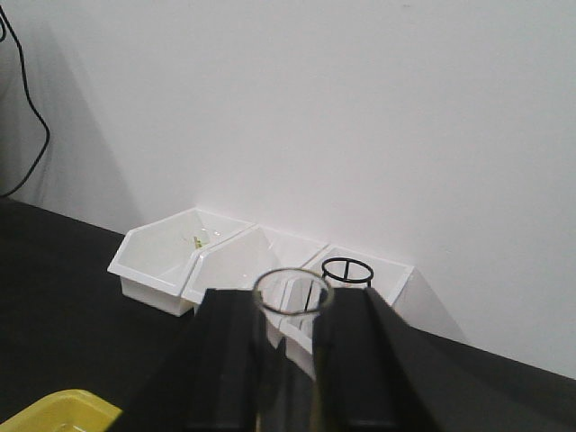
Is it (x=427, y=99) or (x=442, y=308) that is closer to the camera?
(x=427, y=99)

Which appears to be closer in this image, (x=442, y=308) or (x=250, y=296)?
(x=250, y=296)

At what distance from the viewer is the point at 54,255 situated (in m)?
0.942

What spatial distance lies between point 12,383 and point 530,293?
75.0cm

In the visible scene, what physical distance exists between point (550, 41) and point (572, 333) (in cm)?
43.5

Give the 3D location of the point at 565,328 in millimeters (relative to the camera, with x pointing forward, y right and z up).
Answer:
(686, 426, -196)

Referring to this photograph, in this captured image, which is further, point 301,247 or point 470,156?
point 301,247

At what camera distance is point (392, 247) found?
78.4cm

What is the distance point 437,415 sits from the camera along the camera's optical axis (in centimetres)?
6.5

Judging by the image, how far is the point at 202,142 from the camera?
91.8 centimetres

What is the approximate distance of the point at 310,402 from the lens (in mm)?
96

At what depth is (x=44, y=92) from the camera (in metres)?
1.095

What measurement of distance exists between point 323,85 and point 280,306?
27.81 inches

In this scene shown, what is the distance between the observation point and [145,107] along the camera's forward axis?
38.01 inches

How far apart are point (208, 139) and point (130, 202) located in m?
0.280

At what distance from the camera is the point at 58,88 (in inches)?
42.17

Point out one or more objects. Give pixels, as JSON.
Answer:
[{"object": "black cable", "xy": [48, 135]}]

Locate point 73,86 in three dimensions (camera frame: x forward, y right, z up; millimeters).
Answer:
(1048, -504, 270)
